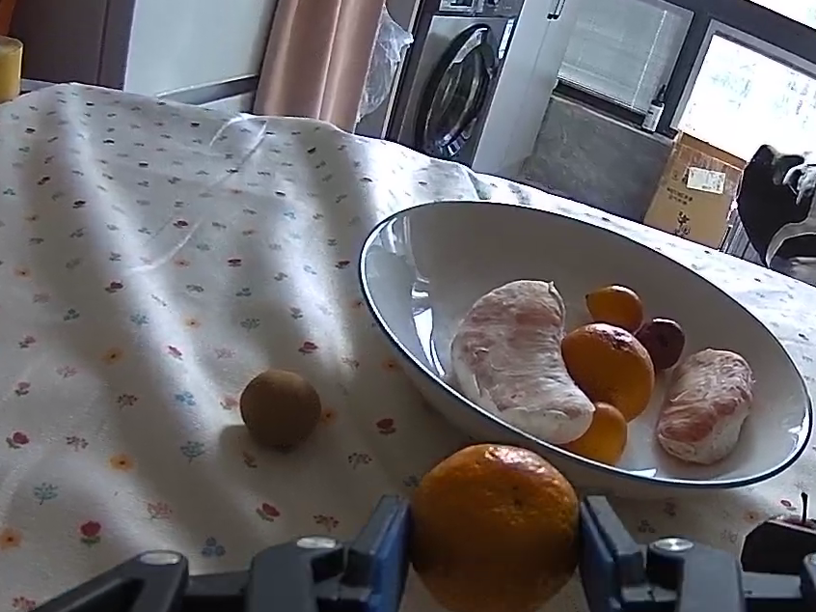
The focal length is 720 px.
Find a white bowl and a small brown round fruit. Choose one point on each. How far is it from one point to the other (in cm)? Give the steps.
White bowl: pixel (427, 259), depth ~ 32.8 cm
Small brown round fruit: pixel (277, 406), depth ~ 22.7 cm
Difference in the image plane ~ 7.2 cm
Depth difference = 32.8 - 22.7 = 10.1 cm
Straight-line distance = sqrt(difference in the image plane**2 + depth difference**2) = sqrt(7.2**2 + 10.1**2) = 12.4 cm
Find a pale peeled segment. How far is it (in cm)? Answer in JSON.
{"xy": [507, 367], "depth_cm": 26.9}
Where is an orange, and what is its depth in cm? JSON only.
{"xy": [497, 519], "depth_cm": 12.9}
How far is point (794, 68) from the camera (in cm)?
248.4
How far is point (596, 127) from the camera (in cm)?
273.2
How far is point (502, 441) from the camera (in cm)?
23.1
